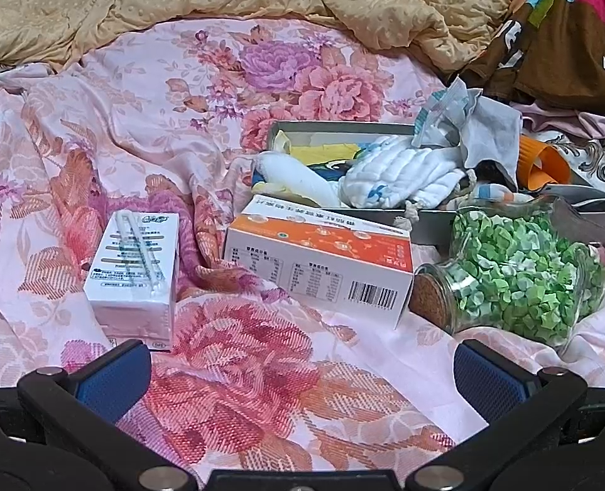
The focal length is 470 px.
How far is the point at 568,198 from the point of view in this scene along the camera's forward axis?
39.8 cm

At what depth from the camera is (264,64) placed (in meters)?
0.673

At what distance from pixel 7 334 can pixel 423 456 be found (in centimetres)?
17.9

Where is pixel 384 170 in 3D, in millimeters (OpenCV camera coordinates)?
(71, -65, 400)

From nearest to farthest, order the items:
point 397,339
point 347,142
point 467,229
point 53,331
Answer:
point 53,331, point 397,339, point 467,229, point 347,142

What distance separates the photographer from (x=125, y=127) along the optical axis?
51.7 centimetres

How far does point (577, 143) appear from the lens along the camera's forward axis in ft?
1.915

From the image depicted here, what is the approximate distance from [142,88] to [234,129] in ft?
0.469

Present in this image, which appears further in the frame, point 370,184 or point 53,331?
point 370,184

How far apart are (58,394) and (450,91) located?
1.288 ft

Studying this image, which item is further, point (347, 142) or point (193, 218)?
point (347, 142)

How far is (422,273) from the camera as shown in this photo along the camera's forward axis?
12.21 inches

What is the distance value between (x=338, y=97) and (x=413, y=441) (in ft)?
1.897

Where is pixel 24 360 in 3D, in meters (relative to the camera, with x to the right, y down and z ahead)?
(-0.108, 0.046, 0.156)

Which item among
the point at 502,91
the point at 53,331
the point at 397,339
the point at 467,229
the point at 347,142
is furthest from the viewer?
the point at 502,91

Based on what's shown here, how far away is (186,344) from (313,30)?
0.641 metres

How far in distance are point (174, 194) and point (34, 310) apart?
202 millimetres

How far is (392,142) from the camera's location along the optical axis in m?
0.448

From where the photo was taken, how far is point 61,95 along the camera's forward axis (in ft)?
1.360

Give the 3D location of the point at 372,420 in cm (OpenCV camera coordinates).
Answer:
(3.0, 7.7, 19.5)

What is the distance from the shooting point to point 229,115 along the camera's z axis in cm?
61.0

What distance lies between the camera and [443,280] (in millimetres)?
300
